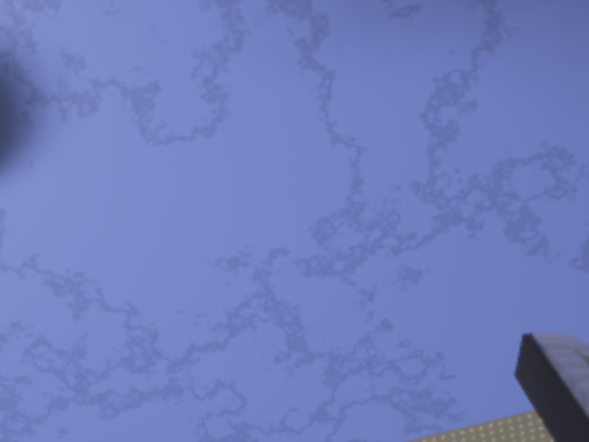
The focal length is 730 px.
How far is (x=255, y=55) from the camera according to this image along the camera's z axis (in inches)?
7.48

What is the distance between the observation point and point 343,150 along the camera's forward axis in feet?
0.669

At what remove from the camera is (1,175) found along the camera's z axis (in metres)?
0.196

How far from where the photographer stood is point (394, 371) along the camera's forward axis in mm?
238

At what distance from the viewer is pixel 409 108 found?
0.659ft

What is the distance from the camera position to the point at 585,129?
0.687 ft

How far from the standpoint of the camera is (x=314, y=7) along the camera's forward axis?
187mm

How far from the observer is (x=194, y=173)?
0.202 m

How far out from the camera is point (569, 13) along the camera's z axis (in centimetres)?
19.5
